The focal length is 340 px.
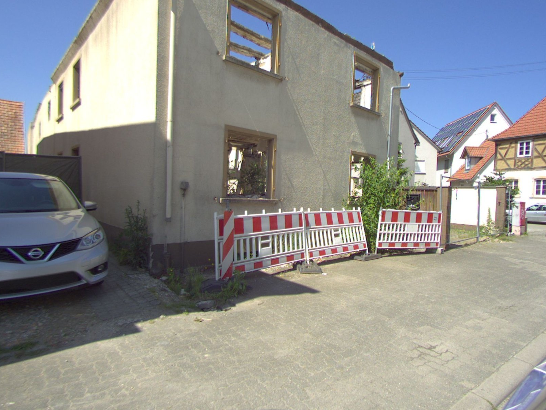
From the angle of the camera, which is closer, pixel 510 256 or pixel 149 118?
pixel 149 118

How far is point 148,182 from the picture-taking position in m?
5.64

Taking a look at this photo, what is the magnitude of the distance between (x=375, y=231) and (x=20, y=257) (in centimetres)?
717

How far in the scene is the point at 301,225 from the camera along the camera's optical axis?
6561 millimetres

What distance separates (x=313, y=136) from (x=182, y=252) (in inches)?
161

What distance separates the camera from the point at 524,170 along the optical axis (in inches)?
1041

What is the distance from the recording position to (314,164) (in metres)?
8.12

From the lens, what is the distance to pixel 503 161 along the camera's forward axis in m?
27.8

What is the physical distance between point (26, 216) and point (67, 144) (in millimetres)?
8161

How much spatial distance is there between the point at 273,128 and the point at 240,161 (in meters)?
3.73

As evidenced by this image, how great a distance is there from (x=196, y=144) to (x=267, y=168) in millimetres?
1913

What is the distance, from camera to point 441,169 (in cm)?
4325

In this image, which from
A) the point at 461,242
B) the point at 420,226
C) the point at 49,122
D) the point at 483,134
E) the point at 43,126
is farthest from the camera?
the point at 483,134

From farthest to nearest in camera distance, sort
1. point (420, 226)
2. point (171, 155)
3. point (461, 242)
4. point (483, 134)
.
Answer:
point (483, 134)
point (461, 242)
point (420, 226)
point (171, 155)

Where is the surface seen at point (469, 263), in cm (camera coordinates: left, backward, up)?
(-439, -760, -126)

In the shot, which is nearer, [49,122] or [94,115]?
[94,115]

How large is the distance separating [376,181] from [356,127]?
1.54 metres

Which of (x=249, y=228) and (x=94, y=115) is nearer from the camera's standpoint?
(x=249, y=228)

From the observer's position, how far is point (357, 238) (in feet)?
27.6

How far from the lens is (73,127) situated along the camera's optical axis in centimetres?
1043

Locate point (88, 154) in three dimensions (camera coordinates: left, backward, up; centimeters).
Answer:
(482, -884, 126)

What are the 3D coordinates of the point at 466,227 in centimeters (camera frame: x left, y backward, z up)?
(-828, -1452, -90)

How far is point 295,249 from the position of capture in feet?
24.7
